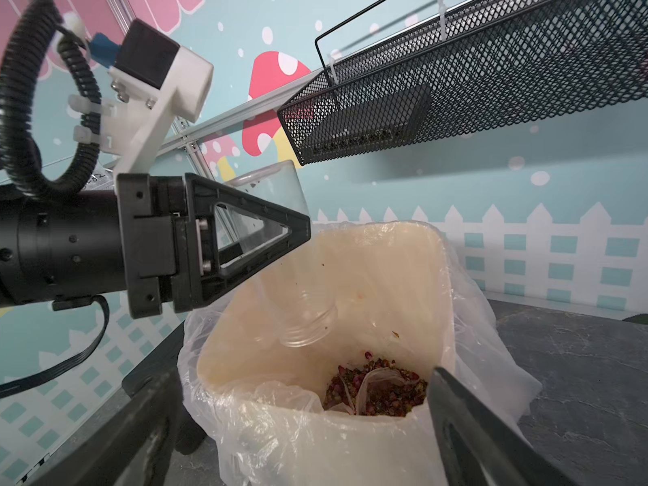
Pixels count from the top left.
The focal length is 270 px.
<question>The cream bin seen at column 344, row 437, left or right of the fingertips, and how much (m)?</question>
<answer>Right by 0.020m.</answer>
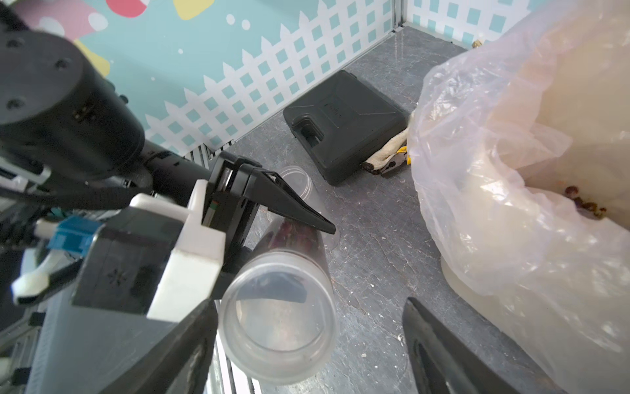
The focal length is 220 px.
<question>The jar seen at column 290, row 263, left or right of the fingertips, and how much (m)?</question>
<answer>Left by 0.010m.</answer>
